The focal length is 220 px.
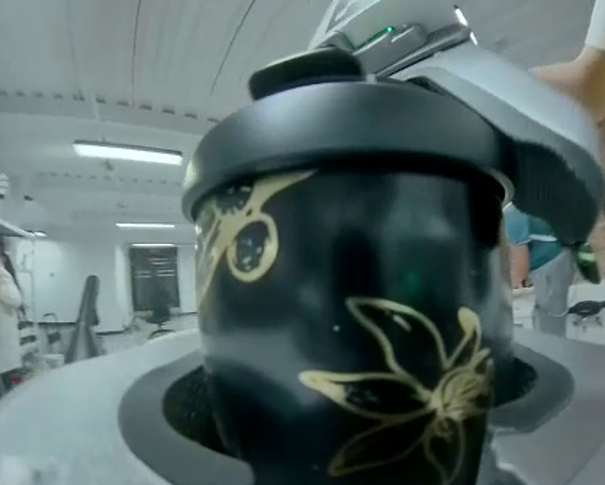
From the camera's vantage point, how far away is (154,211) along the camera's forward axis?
4141 millimetres

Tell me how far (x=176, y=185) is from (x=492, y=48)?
15.060 feet

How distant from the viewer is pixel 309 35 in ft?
4.02

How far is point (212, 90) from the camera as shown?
1.72m

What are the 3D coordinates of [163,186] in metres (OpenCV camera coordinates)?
(-2.345, -0.861, 3.442)

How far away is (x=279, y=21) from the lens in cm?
110.1

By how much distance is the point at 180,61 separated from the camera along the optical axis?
1.36m

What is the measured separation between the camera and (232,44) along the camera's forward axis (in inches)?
50.15

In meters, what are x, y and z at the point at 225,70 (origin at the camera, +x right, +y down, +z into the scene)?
(-0.709, -1.378, 1.515)

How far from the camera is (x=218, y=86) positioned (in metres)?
1.68

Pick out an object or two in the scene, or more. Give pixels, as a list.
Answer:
- black bottle (356, 344)

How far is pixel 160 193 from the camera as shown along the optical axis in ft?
11.18
